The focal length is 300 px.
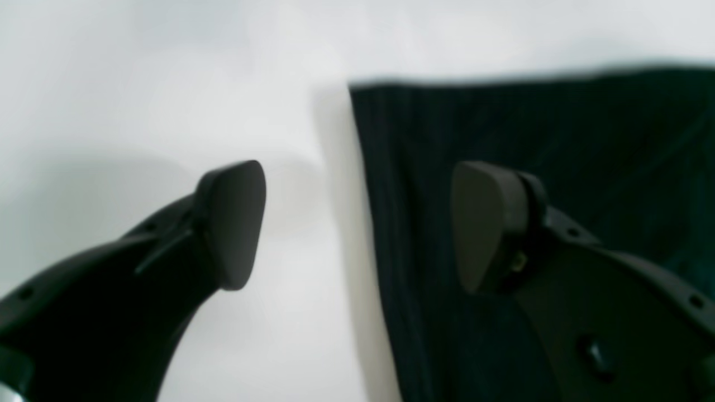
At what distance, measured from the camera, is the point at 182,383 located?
0.153m

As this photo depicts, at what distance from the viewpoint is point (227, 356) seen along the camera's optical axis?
15.6 centimetres

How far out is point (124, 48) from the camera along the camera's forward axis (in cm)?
17.2

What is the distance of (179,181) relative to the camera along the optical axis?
6.50 inches

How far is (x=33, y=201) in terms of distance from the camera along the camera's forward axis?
0.524 ft

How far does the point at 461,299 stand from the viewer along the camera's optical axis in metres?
0.170

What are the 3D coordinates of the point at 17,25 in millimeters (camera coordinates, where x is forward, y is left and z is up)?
(170, 202, 104)

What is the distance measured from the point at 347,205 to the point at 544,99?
0.139 m

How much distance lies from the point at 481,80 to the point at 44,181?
0.252 m

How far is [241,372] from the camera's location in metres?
0.155

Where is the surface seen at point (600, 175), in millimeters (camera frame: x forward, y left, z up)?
(189, -148, 18)

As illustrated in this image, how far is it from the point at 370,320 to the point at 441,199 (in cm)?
7.7

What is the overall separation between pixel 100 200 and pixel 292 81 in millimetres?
123

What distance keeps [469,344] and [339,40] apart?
7.49 inches

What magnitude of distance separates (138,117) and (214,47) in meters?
0.058

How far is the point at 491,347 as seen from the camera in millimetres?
169

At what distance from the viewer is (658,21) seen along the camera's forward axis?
196 mm

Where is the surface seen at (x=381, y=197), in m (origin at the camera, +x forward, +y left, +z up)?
(0.169, -0.010, 0.004)
